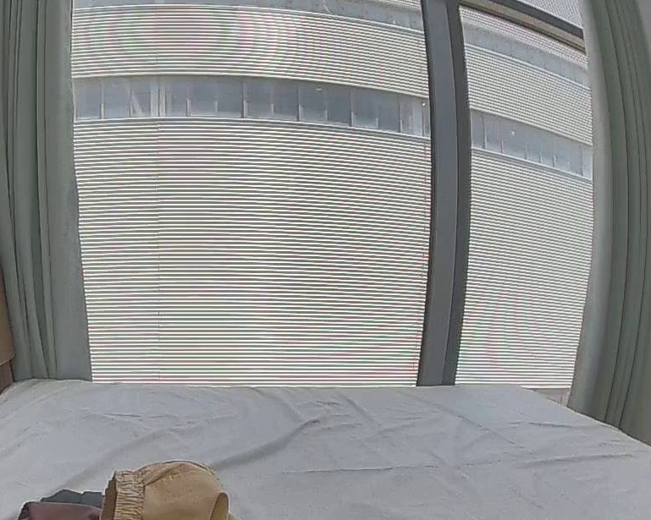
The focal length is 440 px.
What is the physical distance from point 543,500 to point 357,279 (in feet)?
3.60

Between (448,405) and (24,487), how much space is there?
4.157 feet

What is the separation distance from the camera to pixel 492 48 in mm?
1997

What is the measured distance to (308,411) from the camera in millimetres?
1221

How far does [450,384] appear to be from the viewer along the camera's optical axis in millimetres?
1772

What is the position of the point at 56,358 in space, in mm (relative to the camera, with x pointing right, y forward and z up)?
(-867, 1228, -296)

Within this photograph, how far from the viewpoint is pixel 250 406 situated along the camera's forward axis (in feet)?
3.97

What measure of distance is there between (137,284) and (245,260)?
39.9 cm

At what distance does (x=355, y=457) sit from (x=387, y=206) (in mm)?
1131

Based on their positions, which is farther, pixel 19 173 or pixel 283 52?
pixel 283 52

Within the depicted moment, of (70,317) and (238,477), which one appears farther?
(70,317)

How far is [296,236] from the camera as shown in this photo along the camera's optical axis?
1693 mm

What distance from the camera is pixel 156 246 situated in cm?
149.7

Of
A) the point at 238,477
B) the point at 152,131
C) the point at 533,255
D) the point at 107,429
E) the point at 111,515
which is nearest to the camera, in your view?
the point at 111,515

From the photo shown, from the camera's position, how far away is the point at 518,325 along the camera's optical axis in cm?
192.7

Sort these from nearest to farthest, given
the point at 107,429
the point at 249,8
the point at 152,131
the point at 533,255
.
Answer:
1. the point at 107,429
2. the point at 152,131
3. the point at 249,8
4. the point at 533,255

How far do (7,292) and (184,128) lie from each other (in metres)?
0.86

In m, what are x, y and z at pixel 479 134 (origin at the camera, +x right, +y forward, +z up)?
(0.635, 1.891, 0.518)

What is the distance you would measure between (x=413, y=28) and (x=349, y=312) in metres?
1.25

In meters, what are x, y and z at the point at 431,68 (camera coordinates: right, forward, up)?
(0.468, 1.925, 0.801)

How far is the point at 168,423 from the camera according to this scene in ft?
3.23

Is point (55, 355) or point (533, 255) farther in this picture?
point (533, 255)

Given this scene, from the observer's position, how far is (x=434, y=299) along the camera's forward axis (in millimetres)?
1859
